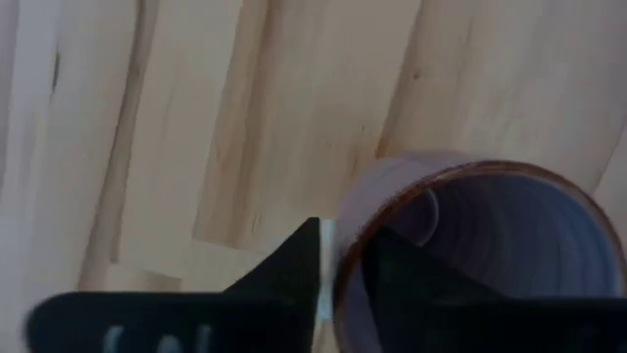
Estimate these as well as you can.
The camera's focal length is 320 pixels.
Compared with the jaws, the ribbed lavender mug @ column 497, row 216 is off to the right.
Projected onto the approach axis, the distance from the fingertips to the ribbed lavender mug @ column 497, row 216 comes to 1 inch.
